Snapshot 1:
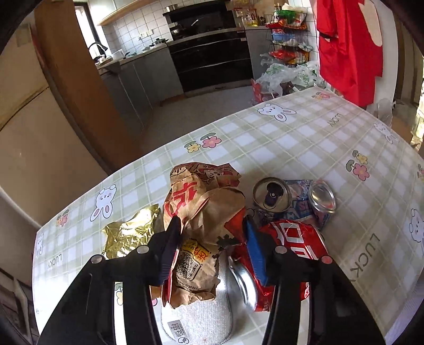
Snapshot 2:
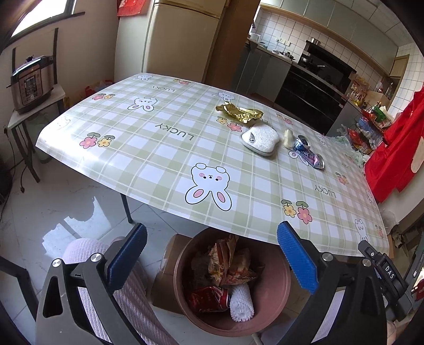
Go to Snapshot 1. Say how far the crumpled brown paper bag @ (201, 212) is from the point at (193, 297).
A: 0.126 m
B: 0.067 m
B
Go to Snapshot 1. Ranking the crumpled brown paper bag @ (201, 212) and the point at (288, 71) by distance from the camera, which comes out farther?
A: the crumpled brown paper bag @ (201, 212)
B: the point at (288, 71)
B
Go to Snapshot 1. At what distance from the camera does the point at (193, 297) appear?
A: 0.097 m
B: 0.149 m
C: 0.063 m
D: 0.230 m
A
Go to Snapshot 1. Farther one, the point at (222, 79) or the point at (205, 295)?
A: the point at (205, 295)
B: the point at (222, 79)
B
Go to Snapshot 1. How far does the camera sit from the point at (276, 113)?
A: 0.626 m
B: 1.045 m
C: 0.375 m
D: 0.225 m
C
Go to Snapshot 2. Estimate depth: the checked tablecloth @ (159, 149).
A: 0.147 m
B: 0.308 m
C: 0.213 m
B
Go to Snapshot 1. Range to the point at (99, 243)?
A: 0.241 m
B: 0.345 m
A
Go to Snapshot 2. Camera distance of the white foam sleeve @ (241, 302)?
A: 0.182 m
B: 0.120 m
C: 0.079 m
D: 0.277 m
D
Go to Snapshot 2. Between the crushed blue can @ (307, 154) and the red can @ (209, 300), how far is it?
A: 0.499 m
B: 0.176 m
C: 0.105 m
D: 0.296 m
A
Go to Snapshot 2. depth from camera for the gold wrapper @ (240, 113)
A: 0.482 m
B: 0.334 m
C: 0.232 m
A
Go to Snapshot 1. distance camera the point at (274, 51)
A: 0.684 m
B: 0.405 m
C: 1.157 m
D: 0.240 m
C
